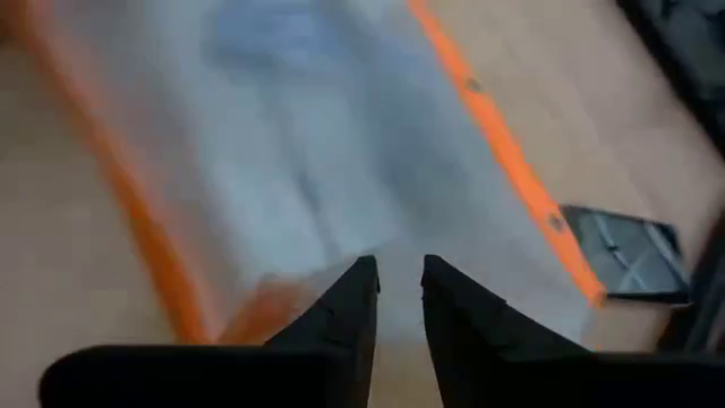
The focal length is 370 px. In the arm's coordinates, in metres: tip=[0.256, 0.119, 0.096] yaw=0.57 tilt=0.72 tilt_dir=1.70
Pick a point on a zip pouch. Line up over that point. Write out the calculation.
Zip pouch: at (339, 170)
Going straight down, the gripper lands at: (318, 286)
Error right in the picture ≈ 0.010 m
Error up in the picture ≈ 0.070 m
Picture right, in the arm's axes = (cos(yaw), sin(yaw)) = (cos(0.57), sin(0.57)) = (0.842, 0.540)
Picture up, in the arm's axes = (-sin(yaw), cos(yaw)) = (-0.540, 0.842)
Move = error right × picture right + error up × picture up = 0.010 × (0.842, 0.540) + 0.070 × (-0.540, 0.842) = (-0.029, 0.064) m
Goal = tip + move = (0.256, 0.119) + (-0.029, 0.064) = (0.227, 0.183) m
Length of the move = √((-0.029)² + 0.064²) = 0.070 m
Lined up before the move (within 0.02 m)? 0.070 ≥ 0.02, so no
